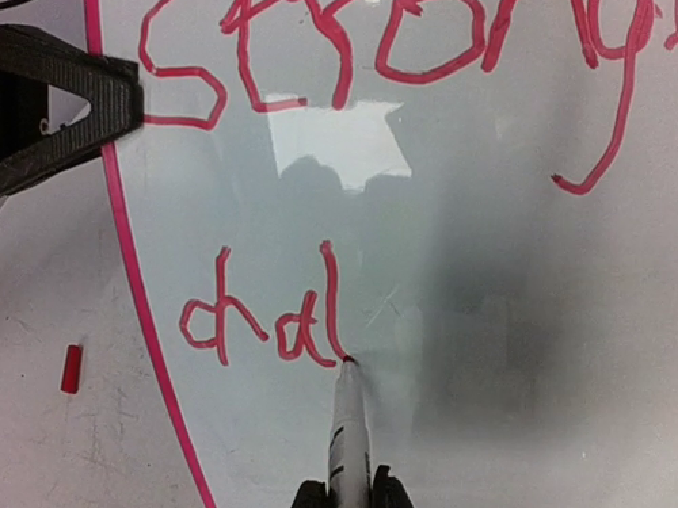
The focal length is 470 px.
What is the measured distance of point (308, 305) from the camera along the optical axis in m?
0.14

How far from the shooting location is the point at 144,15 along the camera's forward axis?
11.9cm

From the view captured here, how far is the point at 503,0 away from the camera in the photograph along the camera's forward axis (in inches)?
3.91

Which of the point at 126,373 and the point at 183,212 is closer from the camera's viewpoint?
the point at 183,212

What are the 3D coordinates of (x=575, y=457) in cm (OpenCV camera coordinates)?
(8.4, 7.2, 14.0)

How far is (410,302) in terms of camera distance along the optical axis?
133 millimetres

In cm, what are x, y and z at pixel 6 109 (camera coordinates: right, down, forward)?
(-11.9, -5.2, 13.2)

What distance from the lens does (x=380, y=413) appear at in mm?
149

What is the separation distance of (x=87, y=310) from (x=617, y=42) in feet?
1.36

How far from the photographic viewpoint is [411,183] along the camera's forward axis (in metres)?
0.12

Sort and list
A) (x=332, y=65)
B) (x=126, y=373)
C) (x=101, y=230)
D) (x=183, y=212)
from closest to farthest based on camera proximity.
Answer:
1. (x=332, y=65)
2. (x=183, y=212)
3. (x=126, y=373)
4. (x=101, y=230)

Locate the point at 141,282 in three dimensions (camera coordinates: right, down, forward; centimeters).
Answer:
(-6.8, 1.0, 15.2)

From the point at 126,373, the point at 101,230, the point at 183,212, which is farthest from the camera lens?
the point at 101,230

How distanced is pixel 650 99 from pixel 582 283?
0.06 m

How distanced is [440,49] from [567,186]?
48 mm

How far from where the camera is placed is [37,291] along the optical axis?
40.2cm

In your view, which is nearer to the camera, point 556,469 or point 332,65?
point 332,65

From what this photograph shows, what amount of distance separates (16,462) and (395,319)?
1.179ft

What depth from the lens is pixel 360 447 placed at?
10.2 cm

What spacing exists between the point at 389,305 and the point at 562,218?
0.06m

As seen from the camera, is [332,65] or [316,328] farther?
[316,328]

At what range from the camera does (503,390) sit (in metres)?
0.14

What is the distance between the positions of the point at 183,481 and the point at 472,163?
0.27 meters
